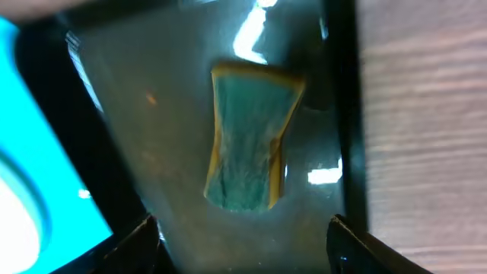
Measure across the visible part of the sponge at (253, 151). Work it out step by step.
True span ≈ 9.9 cm
Endpoints: (250, 210), (259, 63)
Span in the image = √((259 - 250)² + (210 - 63)²) = 147 px
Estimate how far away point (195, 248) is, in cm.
24.5
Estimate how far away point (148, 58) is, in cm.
16.9
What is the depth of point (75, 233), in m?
0.267
